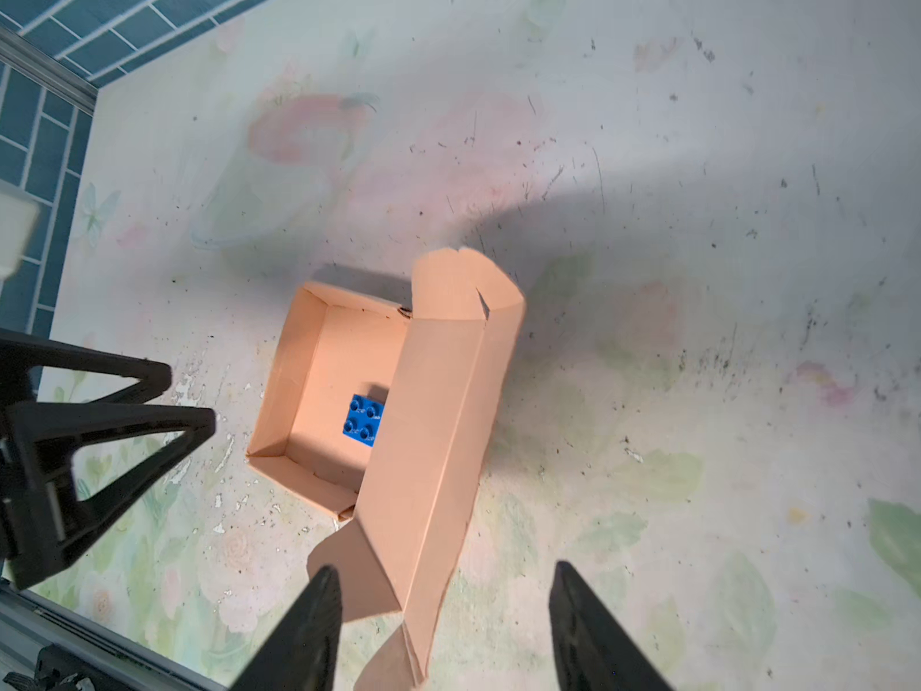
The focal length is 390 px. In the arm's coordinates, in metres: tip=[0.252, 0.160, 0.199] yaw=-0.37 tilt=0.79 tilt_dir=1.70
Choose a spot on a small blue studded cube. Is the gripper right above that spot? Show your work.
Small blue studded cube: pixel (364, 419)
Spot straight below the gripper: (558, 498)
Error right in the image ≈ -0.142 m
Error up in the image ≈ 0.052 m
Image right, in the arm's axes = (cos(yaw), sin(yaw)) = (cos(-0.37), sin(-0.37)) = (0.932, -0.362)
Image up, in the arm's axes = (-sin(yaw), cos(yaw)) = (0.362, 0.932)
Move = error right × image right + error up × image up = -0.142 × (0.932, -0.362) + 0.052 × (0.362, 0.932) = (-0.114, 0.100) m
Goal = tip + move = (0.252, 0.160) + (-0.114, 0.100) = (0.138, 0.260) m
Length of the move = √((-0.114)² + 0.100²) = 0.152 m
Lined up (within 0.02 m)? 0.152 ≥ 0.02, so no
